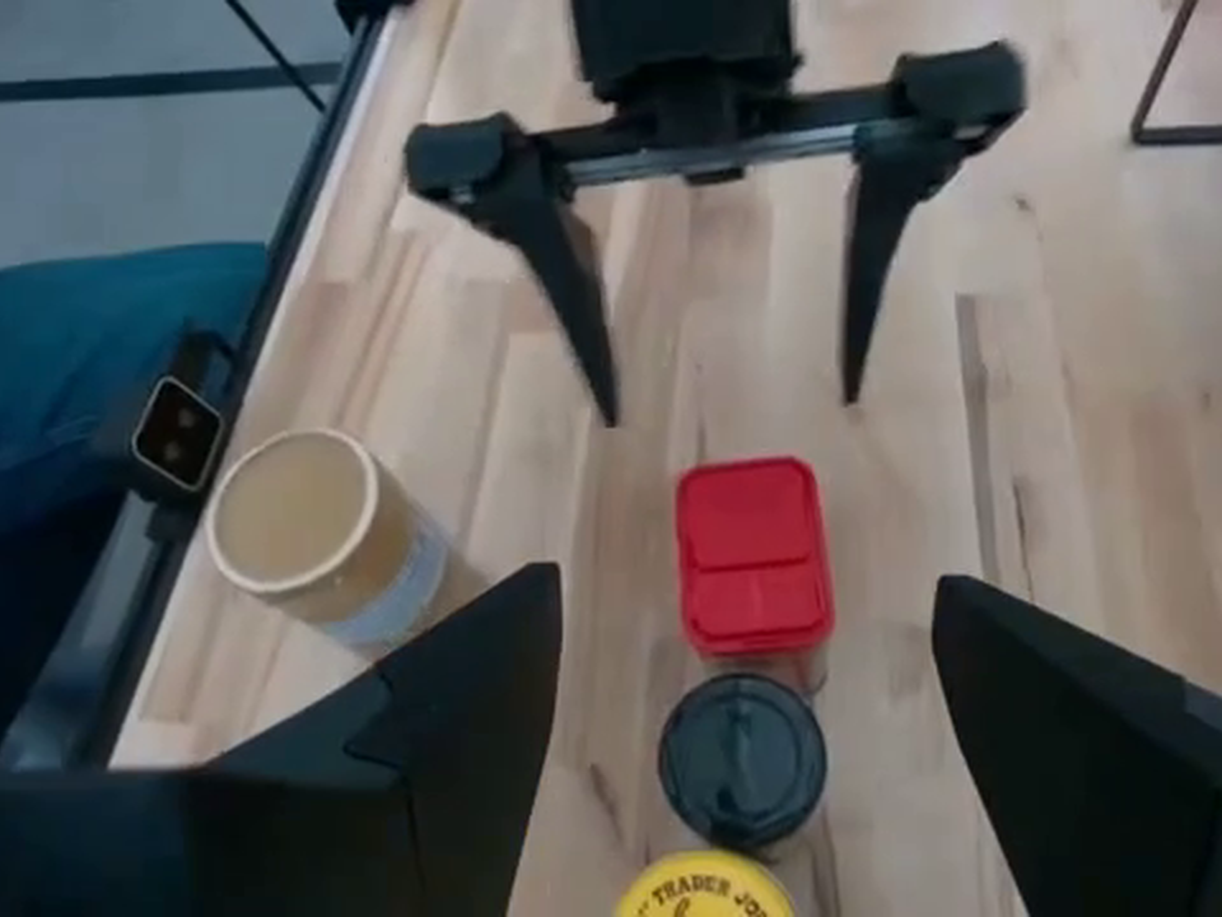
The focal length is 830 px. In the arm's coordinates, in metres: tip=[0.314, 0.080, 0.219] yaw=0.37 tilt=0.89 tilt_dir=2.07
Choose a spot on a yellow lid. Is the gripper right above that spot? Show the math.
Yellow lid: at (714, 880)
Spot straight below the gripper: (792, 767)
Gap right in the picture: about -0.021 m
Gap up in the picture: about -0.026 m
Picture right, in the arm's axes = (cos(yaw), sin(yaw)) = (cos(0.37), sin(0.37)) = (0.932, 0.362)
Picture up, in the arm's axes = (-sin(yaw), cos(yaw)) = (-0.362, 0.932)
Move = gap right * picture right + gap up * picture up = -0.021 * (0.932, 0.362) + (-0.026) * (-0.362, 0.932) = (-0.010, -0.032) m
Goal = tip + move = (0.314, 0.080) + (-0.010, -0.032) = (0.304, 0.048) m
Distance to move = sqrt((-0.010)^2 + (-0.032)^2) = 0.034 m
Lined up (within 0.02 m)? 0.034 >= 0.02, so no
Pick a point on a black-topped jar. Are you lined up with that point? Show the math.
Black-topped jar: at (742, 739)
Spot straight below the gripper: (792, 767)
Gap right in the picture: about -0.013 m
Gap up in the picture: about 0.007 m
Picture right, in the arm's axes = (cos(yaw), sin(yaw)) = (cos(0.37), sin(0.37)) = (0.932, 0.362)
Picture up, in the arm's axes = (-sin(yaw), cos(yaw)) = (-0.362, 0.932)
Move = gap right * picture right + gap up * picture up = -0.013 * (0.932, 0.362) + 0.007 * (-0.362, 0.932) = (-0.015, 0.002) m
Goal = tip + move = (0.314, 0.080) + (-0.015, 0.002) = (0.299, 0.082) m
Distance to move = sqrt((-0.015)^2 + 0.002^2) = 0.015 m
Lined up (within 0.02 m)? 0.015 < 0.02, so yes
